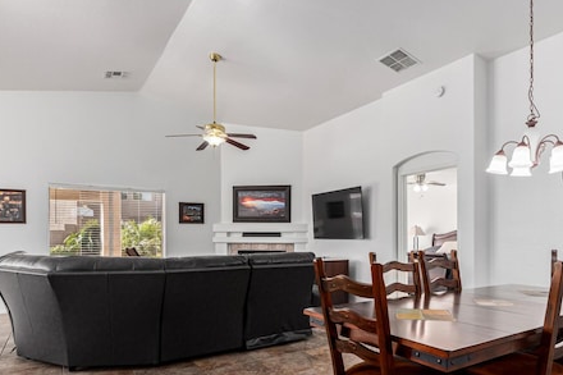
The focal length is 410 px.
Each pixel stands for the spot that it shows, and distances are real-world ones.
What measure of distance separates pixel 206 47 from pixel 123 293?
3.09 m

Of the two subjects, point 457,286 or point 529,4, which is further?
point 529,4

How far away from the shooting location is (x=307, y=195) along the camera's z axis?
7739mm

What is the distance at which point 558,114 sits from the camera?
3.82 meters

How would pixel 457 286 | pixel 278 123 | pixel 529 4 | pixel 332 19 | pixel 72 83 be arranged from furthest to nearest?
pixel 278 123 > pixel 72 83 > pixel 332 19 > pixel 529 4 > pixel 457 286

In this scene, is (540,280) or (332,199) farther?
(332,199)

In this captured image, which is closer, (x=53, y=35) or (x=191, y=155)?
(x=53, y=35)

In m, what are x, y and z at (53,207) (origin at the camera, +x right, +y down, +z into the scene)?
(-3.47, 0.34, 6.59)

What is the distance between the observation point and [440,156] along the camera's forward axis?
4.92 metres

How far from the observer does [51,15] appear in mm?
4384

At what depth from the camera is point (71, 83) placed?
641 cm

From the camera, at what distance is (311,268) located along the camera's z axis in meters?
4.09

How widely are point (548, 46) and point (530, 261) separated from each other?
2176mm

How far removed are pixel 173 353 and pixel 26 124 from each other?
462cm

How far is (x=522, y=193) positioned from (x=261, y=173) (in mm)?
4754

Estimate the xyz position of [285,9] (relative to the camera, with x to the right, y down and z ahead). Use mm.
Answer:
(60, -1732, 4150)

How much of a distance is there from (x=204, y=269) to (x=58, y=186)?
13.5 feet

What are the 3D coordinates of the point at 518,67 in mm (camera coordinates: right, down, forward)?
(2544, -1284, 4248)

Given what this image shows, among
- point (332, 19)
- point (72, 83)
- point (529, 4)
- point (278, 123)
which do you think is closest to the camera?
point (529, 4)

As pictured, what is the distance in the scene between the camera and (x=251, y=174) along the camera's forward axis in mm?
7801

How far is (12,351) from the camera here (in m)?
4.15

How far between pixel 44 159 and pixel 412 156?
540 cm

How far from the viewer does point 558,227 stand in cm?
373
